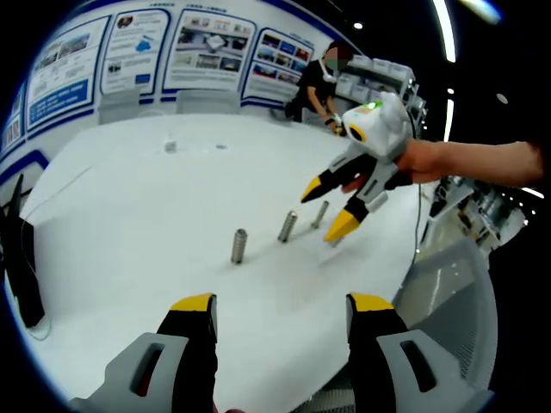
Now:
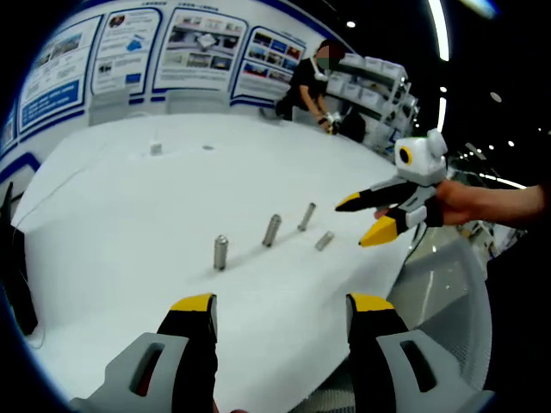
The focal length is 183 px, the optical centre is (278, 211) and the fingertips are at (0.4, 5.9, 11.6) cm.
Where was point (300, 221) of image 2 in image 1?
[314, 218]
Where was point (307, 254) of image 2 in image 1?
[321, 250]
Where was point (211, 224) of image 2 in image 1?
[225, 220]
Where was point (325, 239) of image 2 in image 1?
[339, 236]
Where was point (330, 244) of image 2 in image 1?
[343, 241]
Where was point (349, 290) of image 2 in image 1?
[357, 288]
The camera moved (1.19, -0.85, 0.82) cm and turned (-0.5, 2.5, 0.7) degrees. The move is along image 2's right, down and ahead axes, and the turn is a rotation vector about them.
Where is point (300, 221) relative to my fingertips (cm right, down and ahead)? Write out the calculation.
Same point in image 1: (314, 218)
Lens distortion: small
Corrected for the turn = (314, 218) rotated by (0.5, -2.5, -0.7) degrees = (306, 216)
Disparity in x = 306 - 300 = 6 px, too small to triangulate
Estimated depth: about 35.8 cm
Right of the camera: about 4.4 cm
Down from the camera: about 2.1 cm
From the fingertips = (right, down, depth) - fingertips = (4.4, 2.1, 35.8) - (0.4, 5.9, 11.6) = (4.0, -3.8, 24.2) cm
Between the fingers? no
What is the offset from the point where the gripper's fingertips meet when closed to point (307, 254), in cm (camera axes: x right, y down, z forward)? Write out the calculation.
Same point in image 1: (321, 250)
Lens distortion: small
Corrected for the turn = (321, 250) rotated by (0.5, -2.5, -0.7) degrees = (313, 248)
Disparity in x = 313 - 307 = 6 px, too small to triangulate
Estimated depth: about 29.3 cm
Right of the camera: about 4.9 cm
Down from the camera: about 7.1 cm
From the fingertips = (right, down, depth) - fingertips = (4.9, 7.1, 29.3) - (0.4, 5.9, 11.6) = (4.5, 1.2, 17.7) cm
Between the fingers? no
